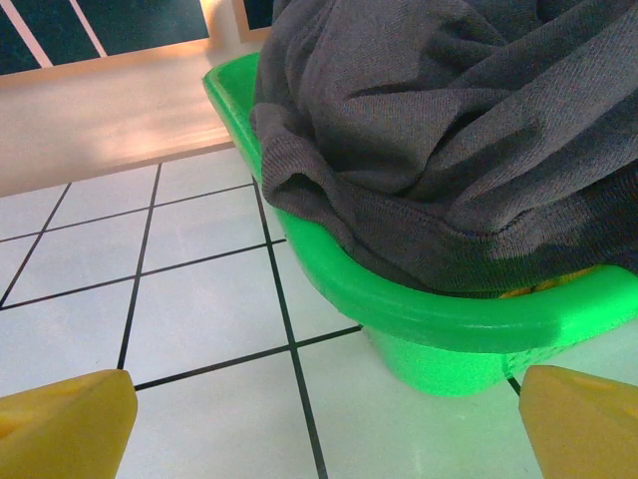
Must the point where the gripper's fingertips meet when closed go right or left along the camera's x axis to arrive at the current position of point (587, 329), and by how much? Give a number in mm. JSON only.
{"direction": "right", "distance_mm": 69}

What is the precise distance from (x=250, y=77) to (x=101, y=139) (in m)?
0.197

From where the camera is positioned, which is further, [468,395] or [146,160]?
[146,160]

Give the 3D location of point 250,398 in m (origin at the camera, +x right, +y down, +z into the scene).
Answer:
(-0.035, 0.079, 0.201)

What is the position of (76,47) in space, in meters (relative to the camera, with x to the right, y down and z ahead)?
(-0.240, -0.194, 0.385)

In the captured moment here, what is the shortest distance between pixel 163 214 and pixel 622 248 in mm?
334

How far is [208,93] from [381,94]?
208 mm

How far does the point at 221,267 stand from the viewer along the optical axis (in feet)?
0.938

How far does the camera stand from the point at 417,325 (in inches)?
4.25

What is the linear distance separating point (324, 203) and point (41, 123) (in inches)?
16.11

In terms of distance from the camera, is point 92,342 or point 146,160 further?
point 146,160

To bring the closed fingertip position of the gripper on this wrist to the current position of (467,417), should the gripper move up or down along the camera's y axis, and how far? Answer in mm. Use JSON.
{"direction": "down", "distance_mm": 45}

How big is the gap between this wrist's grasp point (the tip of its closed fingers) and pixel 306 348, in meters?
0.130

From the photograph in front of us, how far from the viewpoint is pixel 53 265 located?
0.313m

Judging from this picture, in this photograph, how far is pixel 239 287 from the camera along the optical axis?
0.266 m

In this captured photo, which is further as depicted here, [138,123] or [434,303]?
[138,123]

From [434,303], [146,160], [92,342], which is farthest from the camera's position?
[146,160]

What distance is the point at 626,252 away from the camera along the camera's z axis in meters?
0.110

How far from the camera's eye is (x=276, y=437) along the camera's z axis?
0.183m

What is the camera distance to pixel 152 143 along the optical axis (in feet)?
1.468

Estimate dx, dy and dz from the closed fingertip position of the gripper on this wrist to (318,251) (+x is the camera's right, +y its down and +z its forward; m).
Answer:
(-0.002, -0.032, 0.039)

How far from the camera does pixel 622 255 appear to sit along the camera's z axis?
0.362ft

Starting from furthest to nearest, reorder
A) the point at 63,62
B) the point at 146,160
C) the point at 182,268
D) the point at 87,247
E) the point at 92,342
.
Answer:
the point at 146,160 > the point at 63,62 > the point at 87,247 > the point at 182,268 > the point at 92,342

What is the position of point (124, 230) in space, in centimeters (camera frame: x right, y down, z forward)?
(-17.0, -1.2, 34.3)

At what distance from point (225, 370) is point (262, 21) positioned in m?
0.361

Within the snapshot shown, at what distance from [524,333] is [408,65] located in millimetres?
98

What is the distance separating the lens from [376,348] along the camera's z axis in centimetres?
20.5
